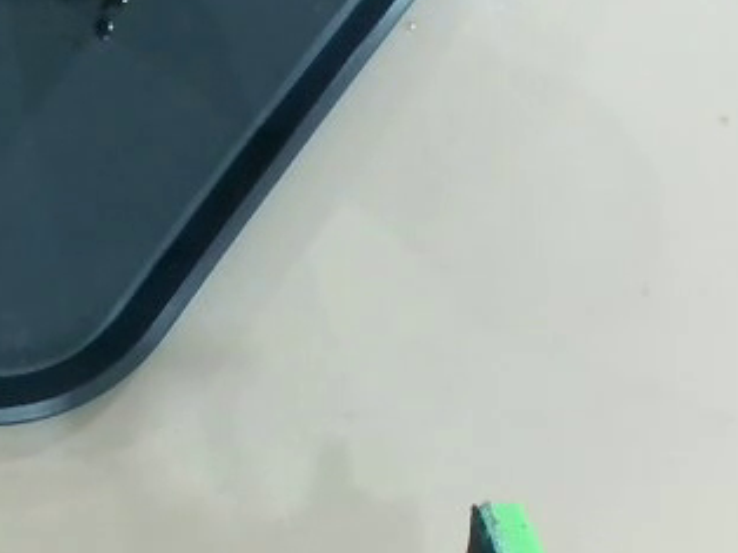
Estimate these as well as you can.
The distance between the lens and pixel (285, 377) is 25.1 centimeters.
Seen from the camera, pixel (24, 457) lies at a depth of 22.2 centimeters.
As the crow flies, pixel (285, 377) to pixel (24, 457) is 8.0 centimeters.
